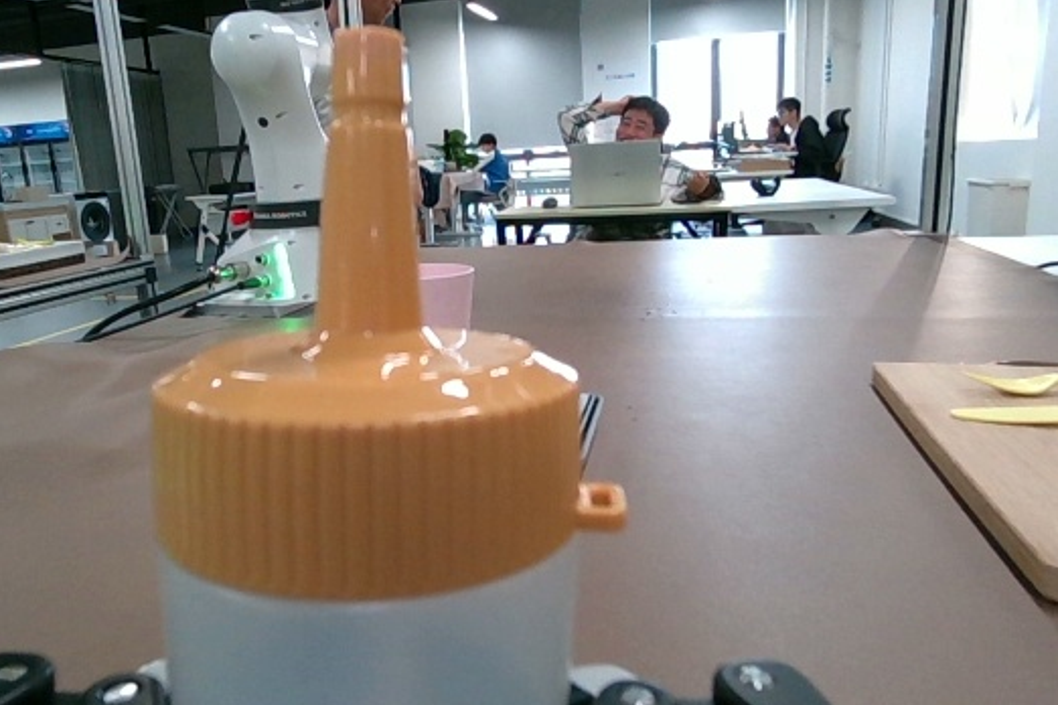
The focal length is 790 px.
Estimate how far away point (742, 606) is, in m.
0.335
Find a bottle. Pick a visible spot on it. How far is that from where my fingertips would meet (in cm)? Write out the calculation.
Where the fingertips would meet: at (403, 621), depth ≈ 16.4 cm
Bottle: at (371, 517), depth ≈ 7.7 cm
Ahead = object depth − fingertip depth = 7.7 − 16.4 = -8.7 cm
Right of the fingertips ≈ 0.3 cm
Down from the fingertips ≈ -4.2 cm
Total distance = √(ahead² + right² + down²) = √((-8.7)² + 0.3² + (-4.2)²) = 9.7 cm
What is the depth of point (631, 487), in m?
0.461
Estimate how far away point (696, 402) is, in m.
0.605
